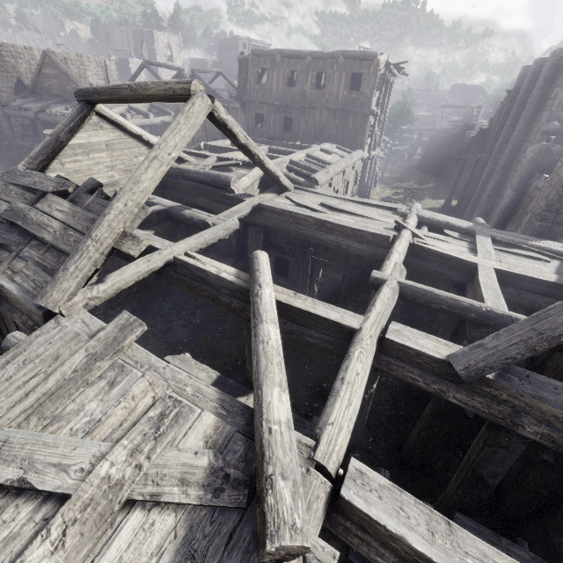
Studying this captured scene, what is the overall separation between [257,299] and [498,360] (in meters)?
3.54

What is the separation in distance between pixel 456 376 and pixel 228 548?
3.75m

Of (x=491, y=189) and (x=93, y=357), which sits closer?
(x=93, y=357)

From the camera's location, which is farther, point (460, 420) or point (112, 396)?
point (460, 420)

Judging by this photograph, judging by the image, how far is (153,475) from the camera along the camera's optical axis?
286 cm

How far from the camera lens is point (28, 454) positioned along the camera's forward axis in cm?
299

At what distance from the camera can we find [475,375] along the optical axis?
3.94 meters

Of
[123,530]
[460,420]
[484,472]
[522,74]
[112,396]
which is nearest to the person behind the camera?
[123,530]

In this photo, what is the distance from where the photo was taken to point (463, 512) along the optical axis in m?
5.44

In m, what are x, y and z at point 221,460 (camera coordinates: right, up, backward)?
(-0.63, -1.88, -2.96)

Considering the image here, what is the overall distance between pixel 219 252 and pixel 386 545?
33.3 feet

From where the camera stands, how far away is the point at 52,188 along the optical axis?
6.19 m

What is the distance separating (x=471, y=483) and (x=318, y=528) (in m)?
4.22

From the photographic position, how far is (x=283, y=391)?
3.26 meters

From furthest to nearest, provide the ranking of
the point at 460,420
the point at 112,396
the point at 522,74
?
1. the point at 522,74
2. the point at 460,420
3. the point at 112,396

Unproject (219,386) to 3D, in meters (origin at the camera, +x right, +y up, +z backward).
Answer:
(-1.56, -2.64, -7.07)

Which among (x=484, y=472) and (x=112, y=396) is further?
(x=484, y=472)

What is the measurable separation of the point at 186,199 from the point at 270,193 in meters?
3.32

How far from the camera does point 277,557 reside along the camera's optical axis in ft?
7.46

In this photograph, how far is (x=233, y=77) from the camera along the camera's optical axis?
58.0 metres

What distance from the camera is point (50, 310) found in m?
4.64

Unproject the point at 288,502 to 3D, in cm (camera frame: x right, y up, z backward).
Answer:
(6, -186, -237)

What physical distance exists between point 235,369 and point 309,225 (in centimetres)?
592
